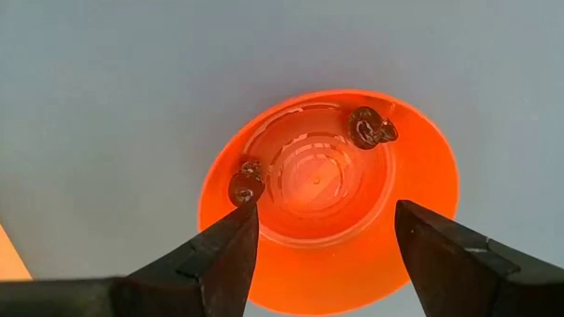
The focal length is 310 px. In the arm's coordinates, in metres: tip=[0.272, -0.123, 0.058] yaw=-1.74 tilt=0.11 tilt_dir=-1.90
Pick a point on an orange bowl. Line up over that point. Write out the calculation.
Orange bowl: at (330, 267)
Going straight down, the gripper lands at: (304, 159)
Gap right in the picture ≈ 0.015 m
Gap up in the picture ≈ -0.062 m
Picture right, in the arm's axes = (cos(yaw), sin(yaw)) = (cos(-1.74), sin(-1.74)) = (-0.168, -0.986)
Picture up, in the arm's axes = (-sin(yaw), cos(yaw)) = (0.986, -0.168)
Move = gap right × picture right + gap up × picture up = 0.015 × (-0.168, -0.986) + (-0.062) × (0.986, -0.168) = (-0.064, -0.004) m
Target = tip + move = (0.272, -0.123) + (-0.064, -0.004) = (0.208, -0.127) m
Length of the move = √((-0.064)² + (-0.004)²) = 0.064 m
Lined up before moving (within 0.02 m)? 0.064 ≥ 0.02, so no
